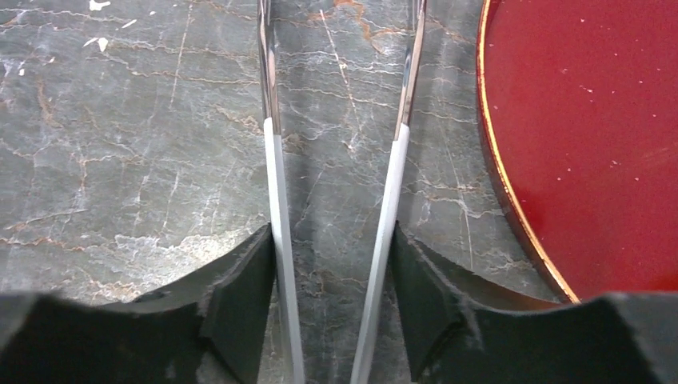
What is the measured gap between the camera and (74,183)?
0.16 metres

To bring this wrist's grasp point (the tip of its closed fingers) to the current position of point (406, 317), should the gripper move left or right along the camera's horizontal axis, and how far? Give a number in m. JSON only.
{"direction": "right", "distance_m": 0.025}

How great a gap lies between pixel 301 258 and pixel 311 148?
52 mm

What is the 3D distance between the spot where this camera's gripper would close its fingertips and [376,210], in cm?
2.3

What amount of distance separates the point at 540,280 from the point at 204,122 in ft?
0.56

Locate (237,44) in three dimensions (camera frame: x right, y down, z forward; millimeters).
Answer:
(-52, -78, 179)

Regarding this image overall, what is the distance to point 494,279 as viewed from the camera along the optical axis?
15.0 centimetres

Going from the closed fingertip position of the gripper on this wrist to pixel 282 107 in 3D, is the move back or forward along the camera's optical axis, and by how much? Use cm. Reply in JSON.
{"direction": "forward", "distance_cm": 2.1}

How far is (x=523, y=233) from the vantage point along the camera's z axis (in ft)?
0.44

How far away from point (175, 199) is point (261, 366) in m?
0.08

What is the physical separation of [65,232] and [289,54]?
0.14m

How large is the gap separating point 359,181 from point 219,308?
9.8cm

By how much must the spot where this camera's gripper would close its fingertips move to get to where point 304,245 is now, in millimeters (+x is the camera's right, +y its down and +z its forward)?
(-13, 6, 5)

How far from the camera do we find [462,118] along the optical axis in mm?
168

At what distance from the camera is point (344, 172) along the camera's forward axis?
0.532ft

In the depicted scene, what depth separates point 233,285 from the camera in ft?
0.28

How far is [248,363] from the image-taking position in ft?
0.33

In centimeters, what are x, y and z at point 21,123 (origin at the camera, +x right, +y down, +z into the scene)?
(-15.6, -3.4, 17.0)

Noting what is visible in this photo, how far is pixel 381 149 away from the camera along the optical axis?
0.17 meters

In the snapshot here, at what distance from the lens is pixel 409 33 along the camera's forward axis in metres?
0.18

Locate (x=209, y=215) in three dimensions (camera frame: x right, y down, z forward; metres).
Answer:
(-0.058, 0.010, 0.158)

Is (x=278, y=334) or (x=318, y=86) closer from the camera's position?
(x=278, y=334)

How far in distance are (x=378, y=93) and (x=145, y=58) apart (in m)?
0.12

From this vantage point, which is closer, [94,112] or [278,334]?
[278,334]
